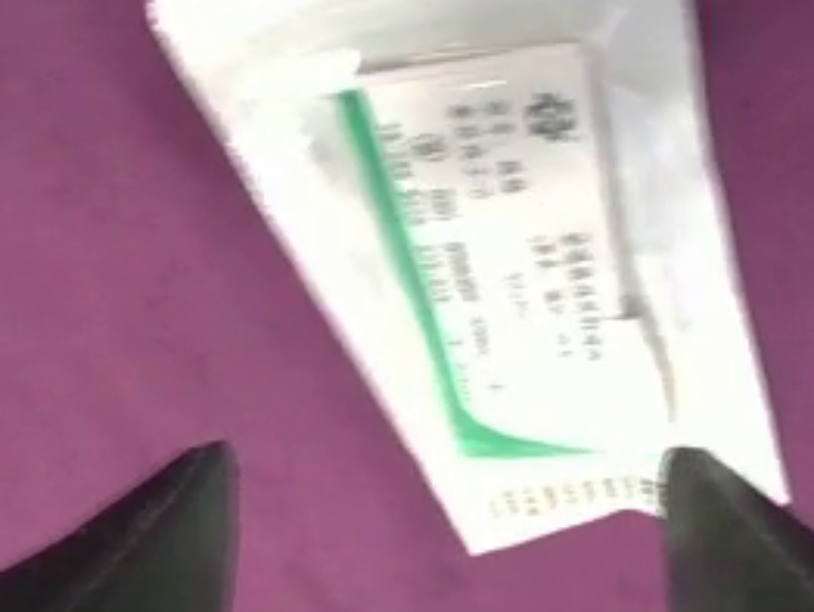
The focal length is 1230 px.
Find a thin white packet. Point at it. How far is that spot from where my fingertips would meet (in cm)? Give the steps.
Where the fingertips would meet: pixel (445, 477), depth ≈ 14.9 cm
Thin white packet: pixel (448, 91), depth ≈ 15.1 cm
Ahead = object depth - fingertip depth = 15.1 - 14.9 = 0.2 cm
Right of the fingertips ≈ 0.0 cm
Down from the fingertips ≈ -4.7 cm
Distance = √(ahead² + right² + down²) = √(0.2² + 0.0² + (-4.7)²) = 4.7 cm
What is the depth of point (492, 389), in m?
0.196
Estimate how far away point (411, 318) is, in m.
0.184
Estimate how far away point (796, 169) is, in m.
0.158
